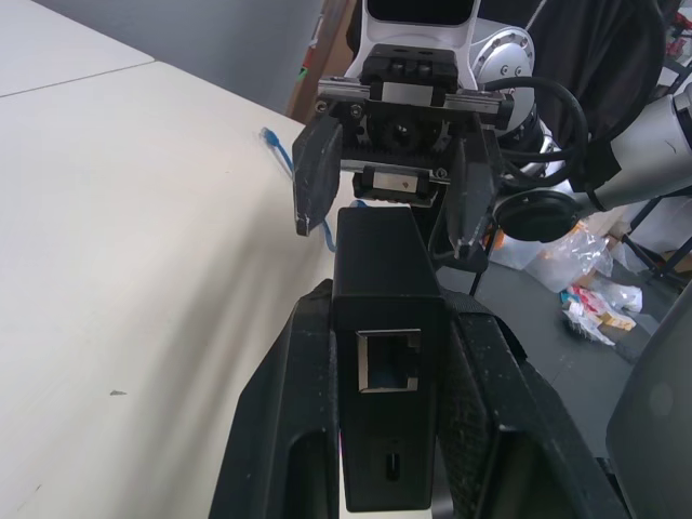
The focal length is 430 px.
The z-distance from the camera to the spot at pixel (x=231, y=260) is 30.4 centimetres.
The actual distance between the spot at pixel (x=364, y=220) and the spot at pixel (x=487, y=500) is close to 7.2 centimetres.
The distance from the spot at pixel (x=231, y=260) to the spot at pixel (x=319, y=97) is 16.6 centimetres.
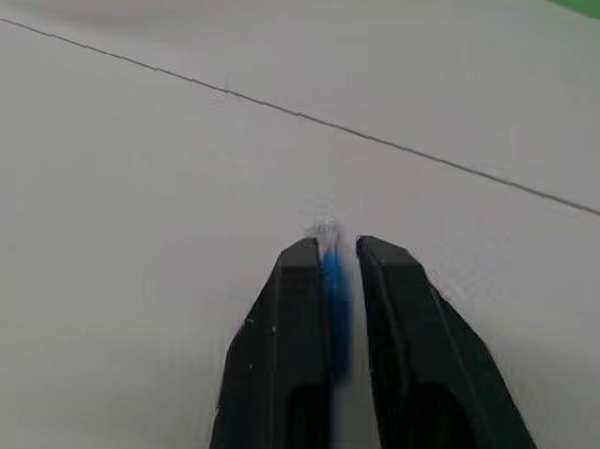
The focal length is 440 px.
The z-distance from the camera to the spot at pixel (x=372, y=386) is 8.1 centimetres.
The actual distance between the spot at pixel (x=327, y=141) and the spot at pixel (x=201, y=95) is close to 4.3 centimetres.
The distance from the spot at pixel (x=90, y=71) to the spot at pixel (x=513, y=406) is 14.8 centimetres.
